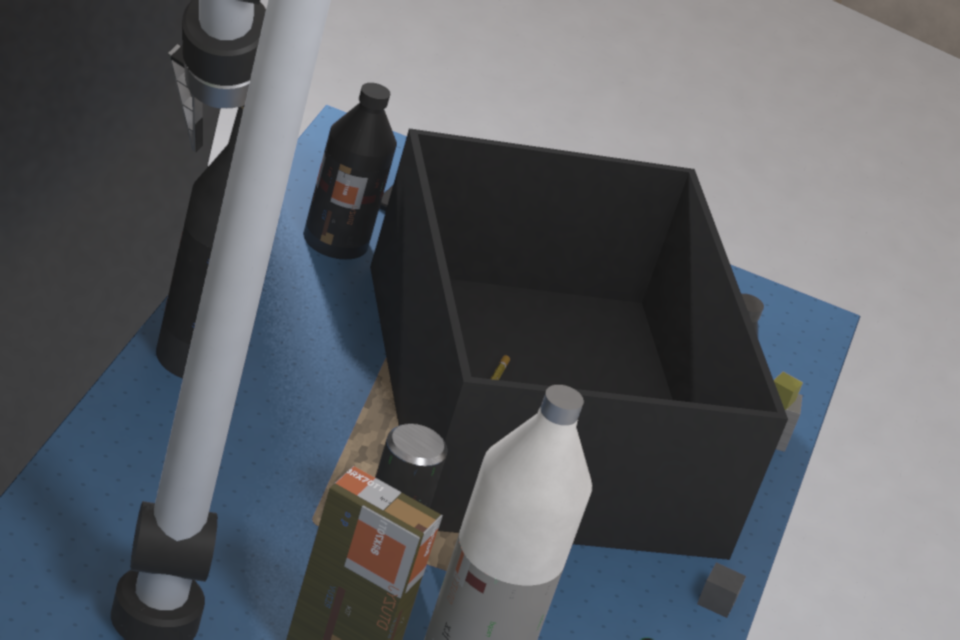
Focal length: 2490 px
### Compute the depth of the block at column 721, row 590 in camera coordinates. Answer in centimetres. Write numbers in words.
two hundred twenty-three centimetres

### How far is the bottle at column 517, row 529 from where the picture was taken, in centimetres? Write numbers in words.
one hundred ninety-three centimetres

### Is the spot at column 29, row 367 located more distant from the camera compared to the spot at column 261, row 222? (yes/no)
yes

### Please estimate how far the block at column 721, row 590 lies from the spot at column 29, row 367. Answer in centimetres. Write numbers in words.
seventy-five centimetres

